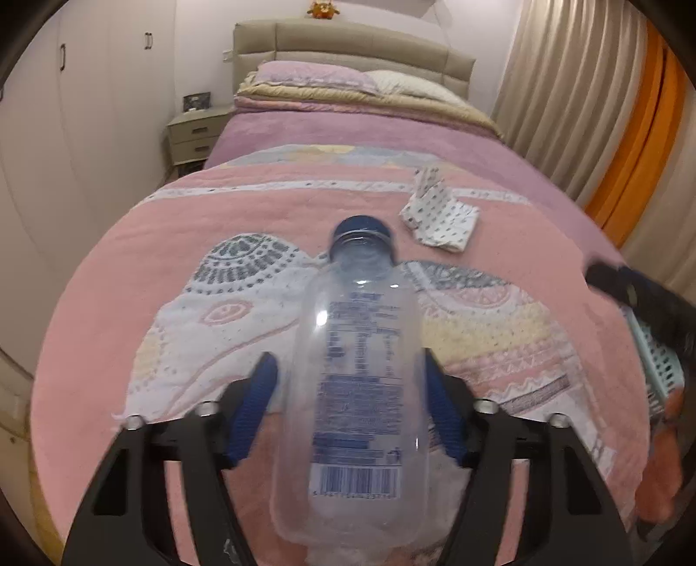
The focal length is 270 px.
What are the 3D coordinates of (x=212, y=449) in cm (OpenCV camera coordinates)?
(-3.8, 4.6, 5.8)

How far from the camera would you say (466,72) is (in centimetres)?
155.2

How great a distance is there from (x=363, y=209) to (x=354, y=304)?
129mm

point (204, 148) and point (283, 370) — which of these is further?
point (204, 148)

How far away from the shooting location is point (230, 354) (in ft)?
0.435

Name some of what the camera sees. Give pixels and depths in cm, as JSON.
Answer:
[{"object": "pink bedspread", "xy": [130, 261], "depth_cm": 15.6}, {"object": "empty plastic bottle", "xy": [360, 370], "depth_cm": 9.6}]

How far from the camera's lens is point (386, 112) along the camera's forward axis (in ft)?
4.074

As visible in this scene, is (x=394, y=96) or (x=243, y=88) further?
(x=394, y=96)

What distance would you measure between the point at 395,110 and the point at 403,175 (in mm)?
1317

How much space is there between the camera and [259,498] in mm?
89

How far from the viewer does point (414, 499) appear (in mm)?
70

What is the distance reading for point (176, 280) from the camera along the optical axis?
0.153m

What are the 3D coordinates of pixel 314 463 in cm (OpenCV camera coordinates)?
(-1.2, 6.1, 7.8)

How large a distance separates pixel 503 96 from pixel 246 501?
294.2 cm

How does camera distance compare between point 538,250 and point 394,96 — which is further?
point 394,96

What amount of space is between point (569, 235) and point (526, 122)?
1648 millimetres

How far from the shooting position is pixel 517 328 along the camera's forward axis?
171mm

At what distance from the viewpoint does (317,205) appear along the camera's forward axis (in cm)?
21.4
